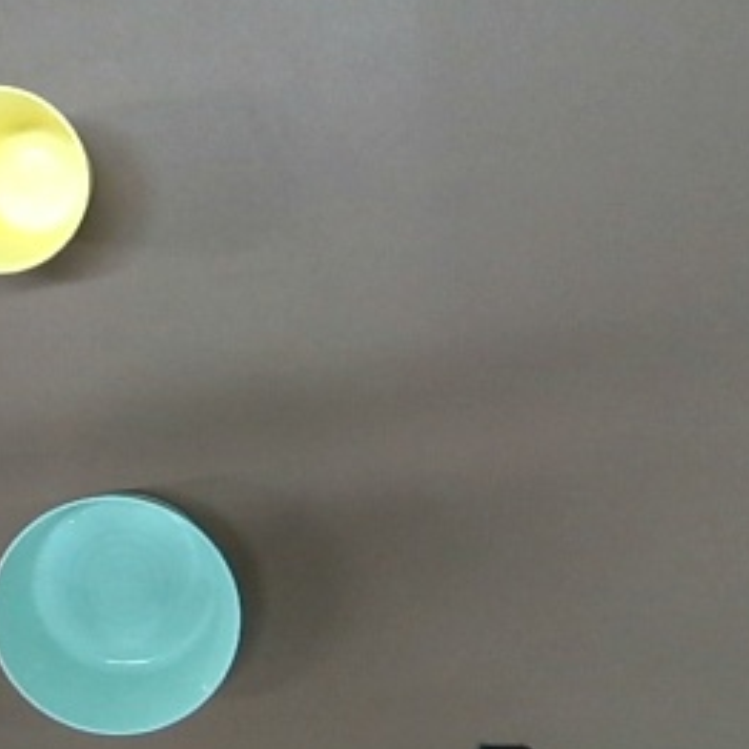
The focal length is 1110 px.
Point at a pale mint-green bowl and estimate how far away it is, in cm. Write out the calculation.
Position in the image: (115, 601)
Edge pixels: (114, 495), (114, 733)
Apparent size = 733 − 495 = 238 px
Physical size ≈ 11.5 cm
Depth = focal length × physical size / apparent size = 1110 × 11.5 / 238 = 53.6 cm
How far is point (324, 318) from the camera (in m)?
0.544
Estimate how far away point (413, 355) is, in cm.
54.5
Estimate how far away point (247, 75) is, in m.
0.527
